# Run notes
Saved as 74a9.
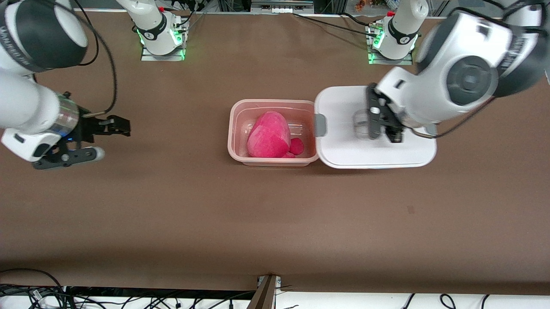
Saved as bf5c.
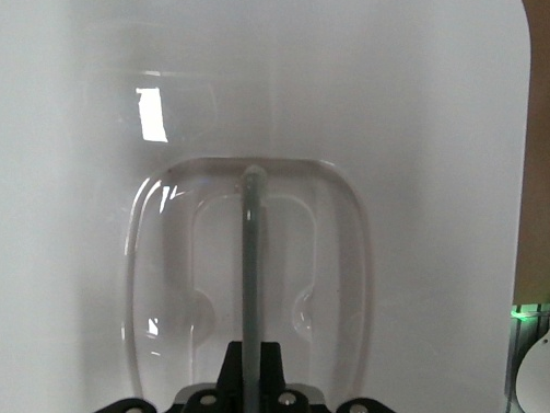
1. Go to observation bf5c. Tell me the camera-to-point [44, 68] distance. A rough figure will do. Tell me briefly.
The depth is 7 inches.
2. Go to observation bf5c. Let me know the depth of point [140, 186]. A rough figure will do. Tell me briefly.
I'd estimate 7 inches.
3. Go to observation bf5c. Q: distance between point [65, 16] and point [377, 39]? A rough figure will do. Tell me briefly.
5 inches or so.
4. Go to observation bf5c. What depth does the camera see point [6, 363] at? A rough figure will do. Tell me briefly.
Point [6, 363] sits about 7 inches away.
